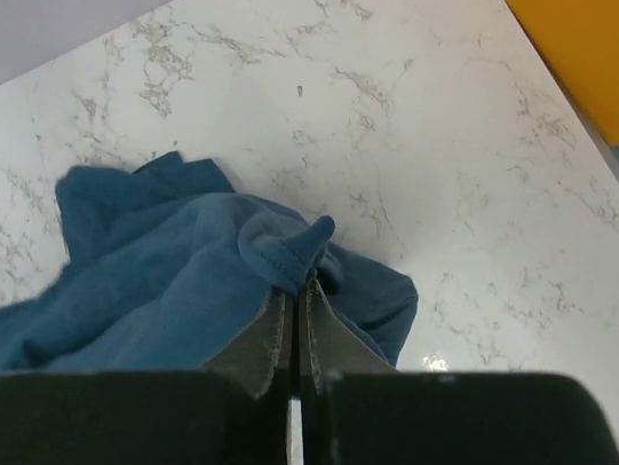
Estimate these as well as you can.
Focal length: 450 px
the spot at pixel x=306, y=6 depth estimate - 47.8 centimeters.
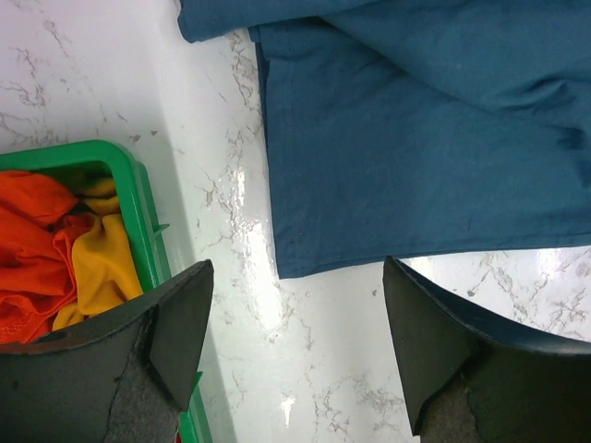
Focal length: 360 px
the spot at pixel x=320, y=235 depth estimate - 27.8 centimeters.
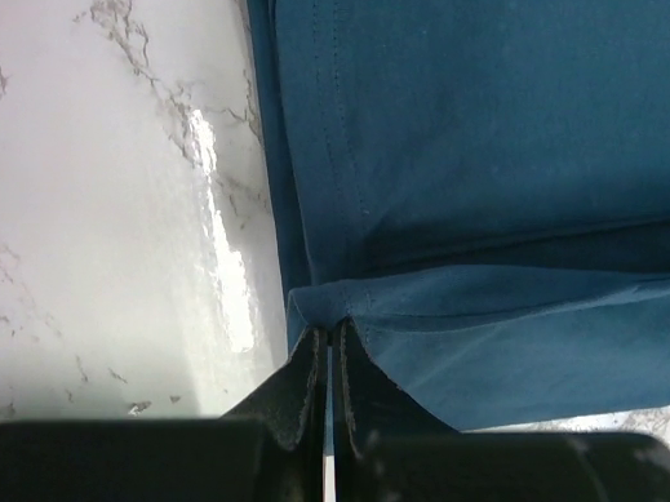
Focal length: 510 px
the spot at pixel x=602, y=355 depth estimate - 21.4 centimeters.
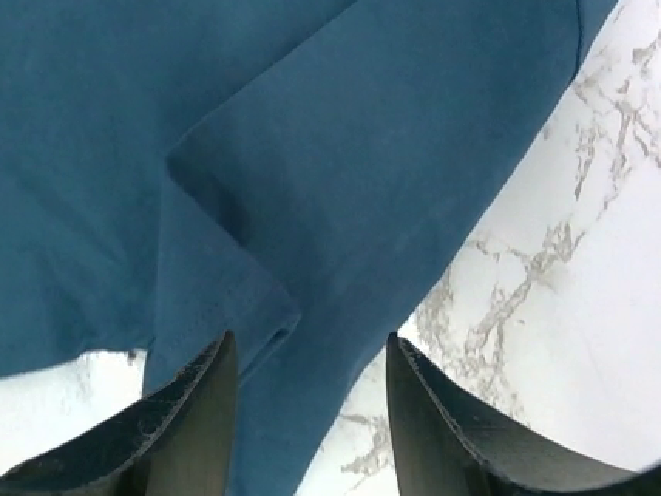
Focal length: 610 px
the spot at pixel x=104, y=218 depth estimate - 20.3 centimeters.
